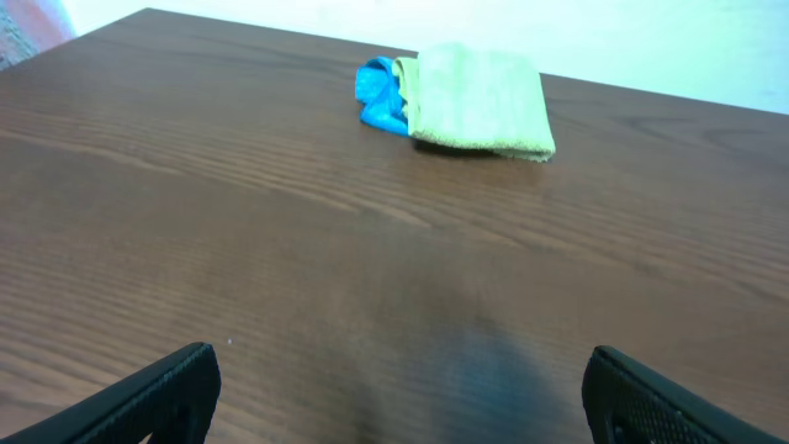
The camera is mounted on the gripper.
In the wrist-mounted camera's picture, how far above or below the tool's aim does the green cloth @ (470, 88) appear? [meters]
0.019 m up
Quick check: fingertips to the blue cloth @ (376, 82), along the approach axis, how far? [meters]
0.377 m
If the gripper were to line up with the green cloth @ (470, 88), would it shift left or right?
right
